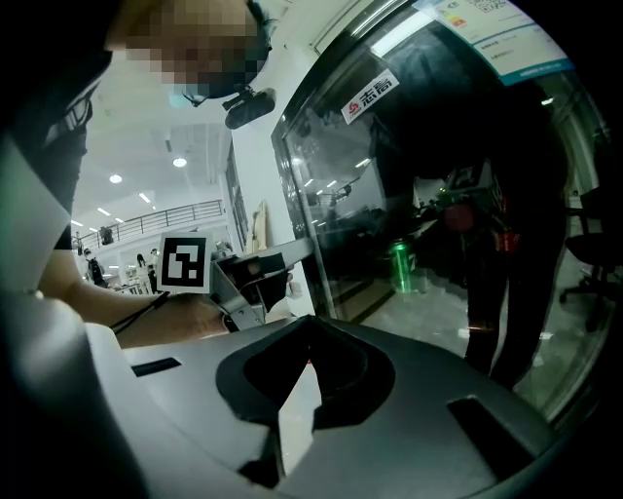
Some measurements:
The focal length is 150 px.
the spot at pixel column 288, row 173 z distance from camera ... 23.4 cm.
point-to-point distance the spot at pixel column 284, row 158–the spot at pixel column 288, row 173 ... 3.0 cm.
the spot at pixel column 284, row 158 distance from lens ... 23.1 cm.
